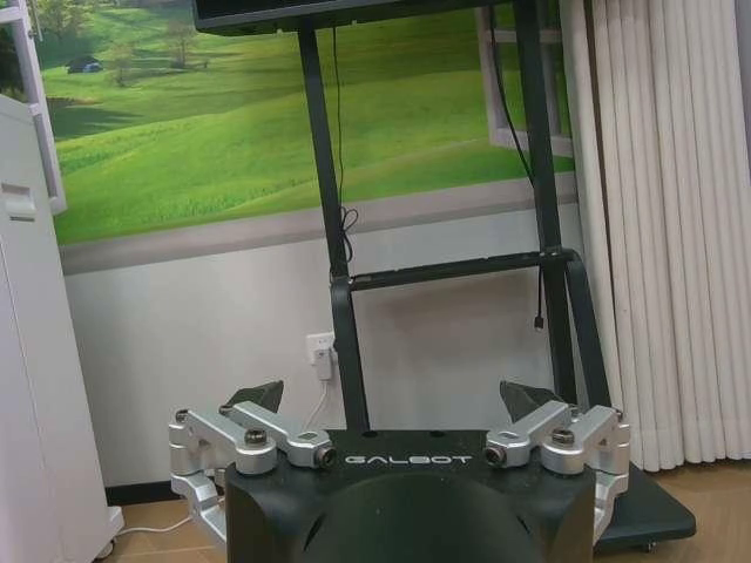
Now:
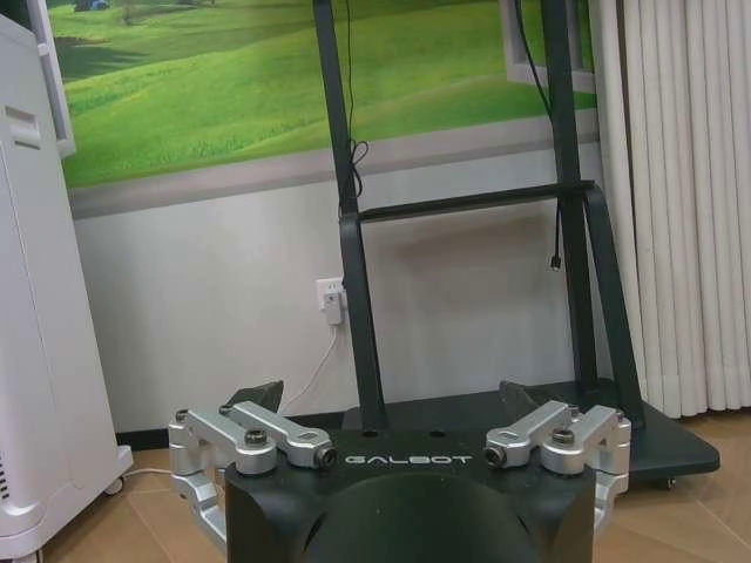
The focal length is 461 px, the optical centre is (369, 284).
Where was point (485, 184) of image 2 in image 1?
[470, 243]
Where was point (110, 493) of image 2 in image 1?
[101, 557]
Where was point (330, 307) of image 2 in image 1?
[320, 363]
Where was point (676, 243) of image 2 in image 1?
[651, 304]
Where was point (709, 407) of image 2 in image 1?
[686, 460]
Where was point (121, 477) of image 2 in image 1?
[112, 540]
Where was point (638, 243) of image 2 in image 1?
[616, 304]
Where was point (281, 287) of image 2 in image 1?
[271, 342]
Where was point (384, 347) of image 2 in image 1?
[373, 400]
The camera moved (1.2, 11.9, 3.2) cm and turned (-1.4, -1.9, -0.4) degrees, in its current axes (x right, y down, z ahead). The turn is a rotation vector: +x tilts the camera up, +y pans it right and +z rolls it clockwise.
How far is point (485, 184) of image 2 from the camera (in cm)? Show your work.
Same point in image 1: (470, 243)
Lens distortion: small
Without the rotation = (470, 243) rotated by (1.4, 1.9, 0.4) degrees = (487, 232)
Shift in y = 232 - 184 = 48 px
Pixels from centre = 232 - 284 = -52 px
Depth = (focal length × move down - pixels from centre × move ahead) / shift = (461 × 11.9 - (-52) × 3.2) / 48 = (5485.9 - (-166.4)) / 48 = 5652.3 / 48 = 117.8 cm
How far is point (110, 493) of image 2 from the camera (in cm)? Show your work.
Same point in image 1: (101, 557)
Lens distortion: small
Without the rotation = (101, 557) rotated by (1.4, 1.9, 0.4) degrees = (123, 535)
Shift in y = 535 - 493 = 42 px
Pixels from centre = 535 - 284 = 251 px
Depth = (focal length × move down - pixels from centre × move ahead) / shift = (461 × 11.9 - 251 × 3.2) / 42 = (5485.9 - 803.2) / 42 = 4682.7 / 42 = 111.5 cm
